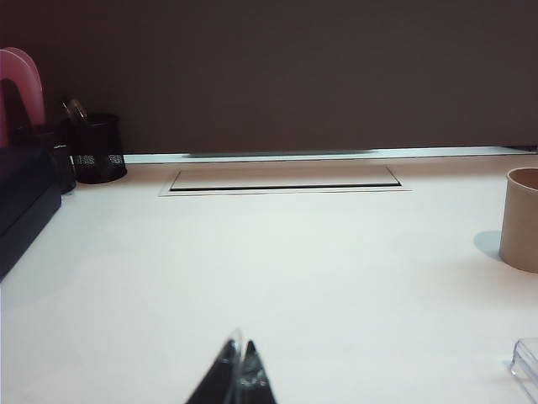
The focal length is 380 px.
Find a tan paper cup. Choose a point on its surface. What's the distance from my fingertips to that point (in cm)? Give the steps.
Where the fingertips would meet: pixel (238, 356), depth ≈ 9.5 cm
Tan paper cup: pixel (518, 252), depth ≈ 39.5 cm
Ahead = object depth − fingertip depth = 39.5 − 9.5 = 30.0 cm
Right of the fingertips ≈ 25.9 cm
Down from the fingertips ≈ 1.3 cm
Total distance = √(ahead² + right² + down²) = √(30.0² + 25.9² + 1.3²) = 39.7 cm
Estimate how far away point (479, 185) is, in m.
0.600
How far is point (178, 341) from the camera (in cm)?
32.0
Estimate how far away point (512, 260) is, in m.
0.404
